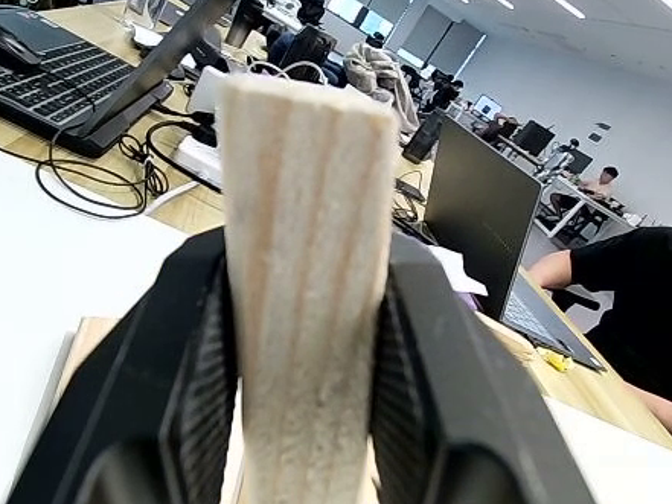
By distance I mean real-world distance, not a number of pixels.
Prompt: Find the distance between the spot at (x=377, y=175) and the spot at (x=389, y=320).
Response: 2.2 centimetres.

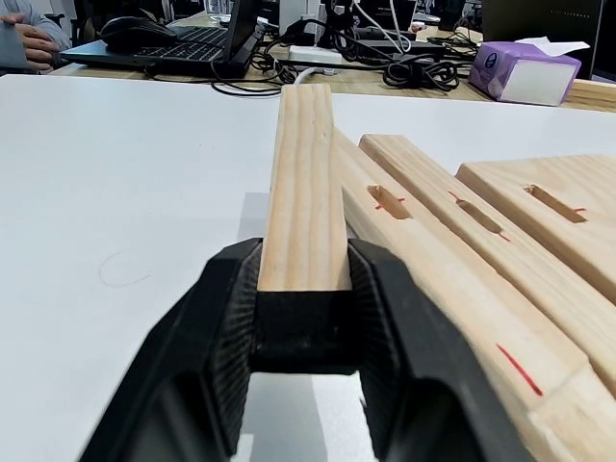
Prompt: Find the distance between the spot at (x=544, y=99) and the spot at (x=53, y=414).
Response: 61.9 centimetres.

